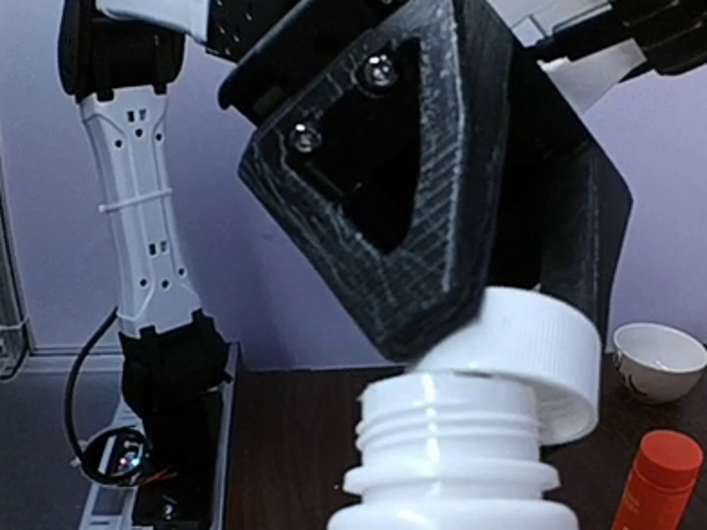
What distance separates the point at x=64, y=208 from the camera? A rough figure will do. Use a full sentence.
The distance from the camera to the point at x=64, y=208 is 68 cm.
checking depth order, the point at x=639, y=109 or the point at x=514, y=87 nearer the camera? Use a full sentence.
Between the point at x=639, y=109 and the point at x=514, y=87, the one that comes first in depth is the point at x=514, y=87.
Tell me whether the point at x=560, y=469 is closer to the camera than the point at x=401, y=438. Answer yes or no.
No.
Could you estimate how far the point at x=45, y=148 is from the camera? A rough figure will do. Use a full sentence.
Relative to the camera, the point at x=45, y=148 sits at a depth of 65 cm.
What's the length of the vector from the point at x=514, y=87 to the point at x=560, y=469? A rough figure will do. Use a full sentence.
distance from the point at x=514, y=87 to the point at x=560, y=469 is roughly 51 cm
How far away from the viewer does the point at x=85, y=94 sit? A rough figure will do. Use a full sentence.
The z-distance from the camera to the point at x=85, y=94 is 42 cm.
